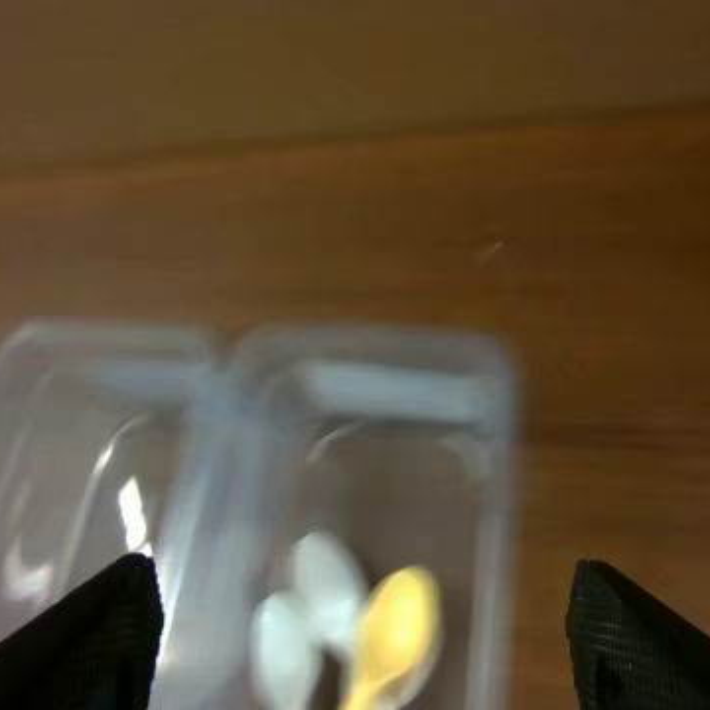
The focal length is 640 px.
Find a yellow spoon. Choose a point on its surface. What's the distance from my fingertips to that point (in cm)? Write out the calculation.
Where the fingertips would meet: at (361, 588), depth ≈ 9.5 cm
Yellow spoon: at (397, 639), depth ≈ 30.2 cm
Ahead = object depth − fingertip depth = 30.2 − 9.5 = 20.7 cm
Right of the fingertips ≈ 1.6 cm
Down from the fingertips ≈ 10.1 cm
Total distance = √(ahead² + right² + down²) = √(20.7² + 1.6² + 10.1²) = 23.1 cm
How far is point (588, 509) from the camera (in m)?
0.332
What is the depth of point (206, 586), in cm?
35.6
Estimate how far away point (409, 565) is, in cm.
33.8
